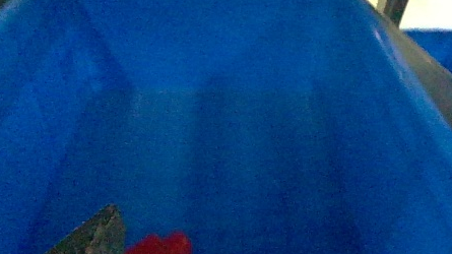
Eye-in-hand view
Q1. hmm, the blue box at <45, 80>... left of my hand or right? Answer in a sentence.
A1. In the photo, the blue box at <45, 80> is found to the left of the gripper.

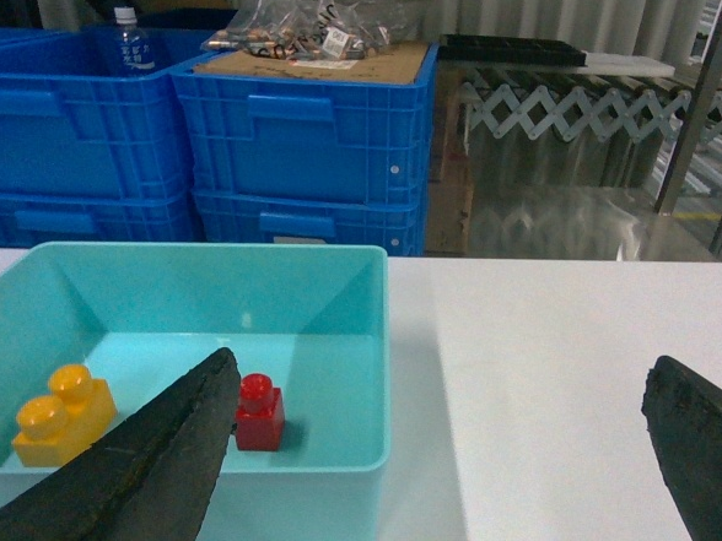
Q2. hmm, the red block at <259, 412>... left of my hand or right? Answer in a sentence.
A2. In the photo, the red block at <259, 412> is found to the left of the gripper.

